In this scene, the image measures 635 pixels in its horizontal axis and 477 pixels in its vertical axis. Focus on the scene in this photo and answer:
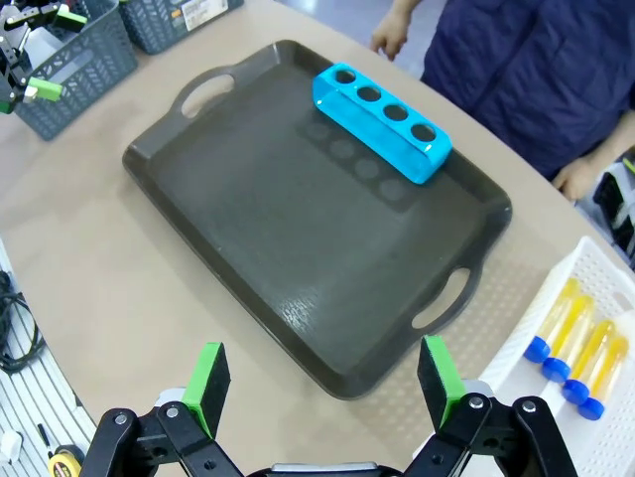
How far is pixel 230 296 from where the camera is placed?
36.0cm

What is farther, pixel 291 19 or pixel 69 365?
pixel 291 19

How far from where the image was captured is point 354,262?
14.40 inches

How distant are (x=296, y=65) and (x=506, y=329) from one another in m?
0.43

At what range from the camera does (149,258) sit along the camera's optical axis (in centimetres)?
37.5

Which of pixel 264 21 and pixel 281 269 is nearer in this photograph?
pixel 281 269

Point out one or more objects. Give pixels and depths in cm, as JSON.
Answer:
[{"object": "tubes", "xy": [576, 337], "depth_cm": 30.8}]

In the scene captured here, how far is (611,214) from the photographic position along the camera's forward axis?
1.17 meters

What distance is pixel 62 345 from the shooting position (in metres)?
0.34

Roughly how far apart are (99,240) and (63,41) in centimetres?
51.9

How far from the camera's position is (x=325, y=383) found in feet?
1.00

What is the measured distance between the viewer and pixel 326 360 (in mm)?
332

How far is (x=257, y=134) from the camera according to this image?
1.393 feet

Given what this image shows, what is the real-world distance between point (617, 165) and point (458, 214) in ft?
4.90

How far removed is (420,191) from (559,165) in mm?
354

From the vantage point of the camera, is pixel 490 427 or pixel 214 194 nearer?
pixel 490 427

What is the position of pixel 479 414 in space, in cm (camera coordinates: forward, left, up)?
(8.8, -4.6, -4.8)

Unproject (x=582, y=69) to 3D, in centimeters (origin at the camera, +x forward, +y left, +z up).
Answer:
(35.7, -36.6, 24.4)
